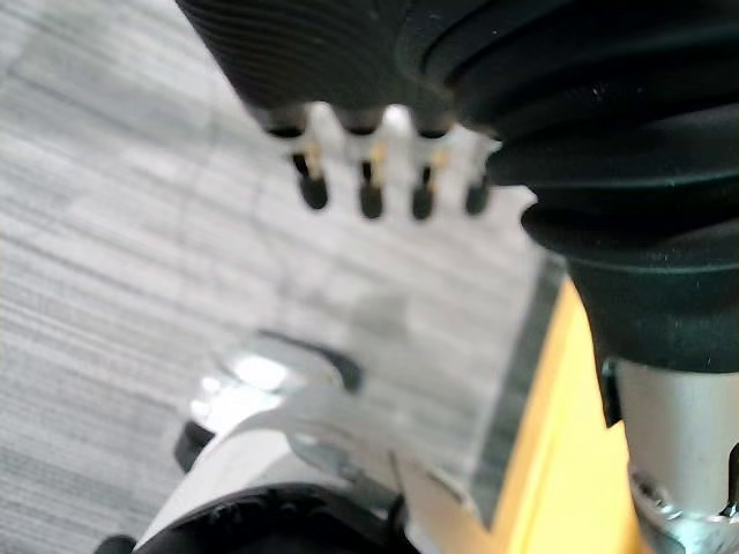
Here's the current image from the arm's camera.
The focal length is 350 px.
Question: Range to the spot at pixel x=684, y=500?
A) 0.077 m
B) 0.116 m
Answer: A

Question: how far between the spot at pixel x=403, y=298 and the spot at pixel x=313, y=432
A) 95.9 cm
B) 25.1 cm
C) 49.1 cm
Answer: C

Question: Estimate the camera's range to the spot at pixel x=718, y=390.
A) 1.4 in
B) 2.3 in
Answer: B

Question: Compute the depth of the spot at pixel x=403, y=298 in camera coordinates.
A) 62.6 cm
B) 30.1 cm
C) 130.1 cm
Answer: A

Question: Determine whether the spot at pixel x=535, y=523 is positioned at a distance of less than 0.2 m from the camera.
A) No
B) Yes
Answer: A

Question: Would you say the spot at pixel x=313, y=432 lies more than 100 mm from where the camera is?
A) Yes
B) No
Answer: A

